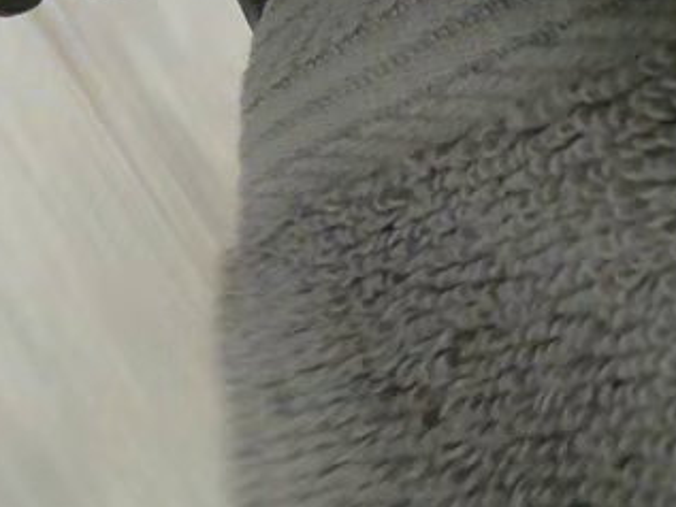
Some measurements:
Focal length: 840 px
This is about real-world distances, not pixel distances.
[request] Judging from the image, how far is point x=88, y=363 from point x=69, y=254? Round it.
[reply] Around 0.08 meters, point to point.
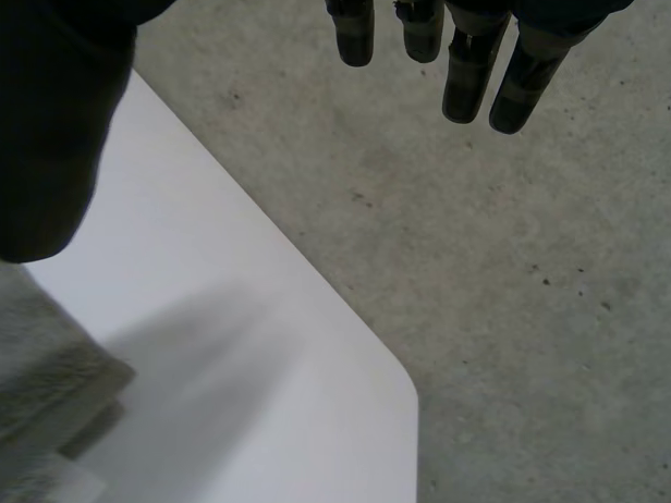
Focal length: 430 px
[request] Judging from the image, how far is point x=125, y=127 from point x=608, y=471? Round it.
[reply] Around 0.72 meters, point to point.
